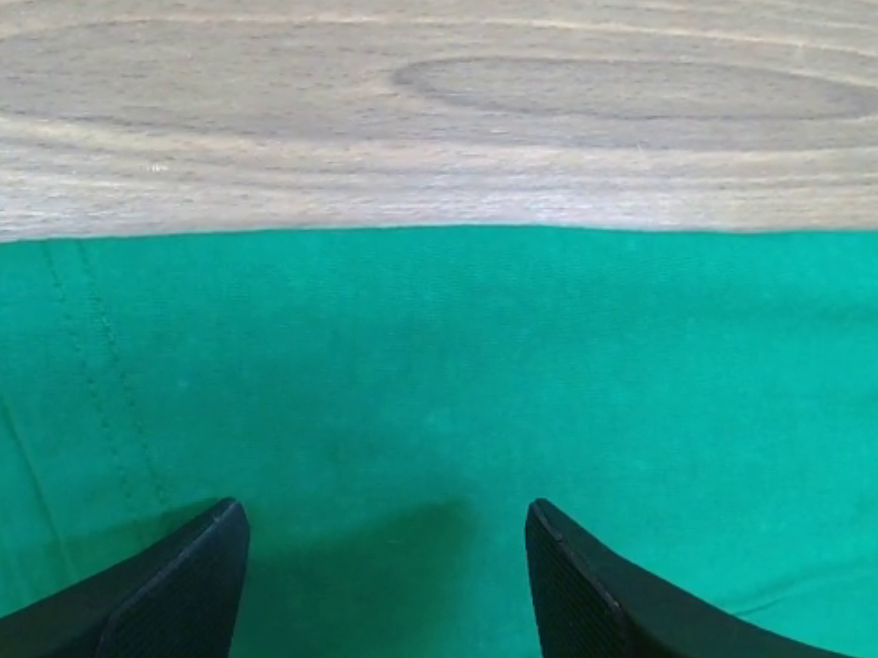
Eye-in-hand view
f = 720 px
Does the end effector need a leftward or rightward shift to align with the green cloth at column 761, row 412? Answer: Right, I think.
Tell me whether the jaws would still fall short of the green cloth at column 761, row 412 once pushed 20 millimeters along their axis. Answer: Yes
